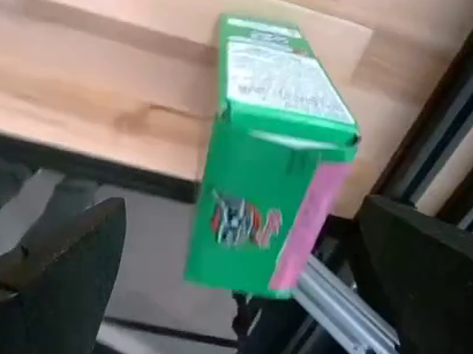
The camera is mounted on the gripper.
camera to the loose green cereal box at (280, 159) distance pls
10.6 cm

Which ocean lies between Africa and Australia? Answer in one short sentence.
The Indian Ocean lies between Africa and Australia.

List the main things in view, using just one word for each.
Box, wood, gripper

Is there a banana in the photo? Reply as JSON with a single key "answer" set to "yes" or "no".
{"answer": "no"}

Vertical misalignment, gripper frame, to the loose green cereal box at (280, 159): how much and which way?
Up by 1.5 cm

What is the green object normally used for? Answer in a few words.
Holding packaged goods

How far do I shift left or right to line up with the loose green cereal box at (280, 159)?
Right by 0.9 cm

